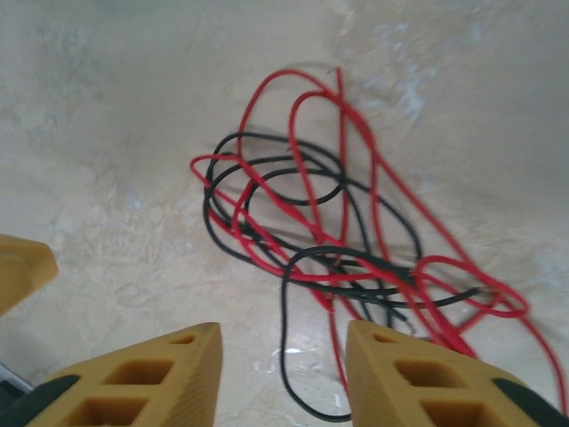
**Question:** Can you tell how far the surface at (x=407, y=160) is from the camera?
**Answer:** 19.2 cm

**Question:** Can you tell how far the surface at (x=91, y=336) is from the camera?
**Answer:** 31.9 cm

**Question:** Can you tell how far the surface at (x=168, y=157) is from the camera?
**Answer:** 27.4 cm

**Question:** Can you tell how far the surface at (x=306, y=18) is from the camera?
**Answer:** 21.9 cm

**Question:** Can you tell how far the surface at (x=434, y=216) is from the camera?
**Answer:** 18.5 cm

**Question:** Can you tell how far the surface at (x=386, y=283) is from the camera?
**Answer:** 19.4 cm

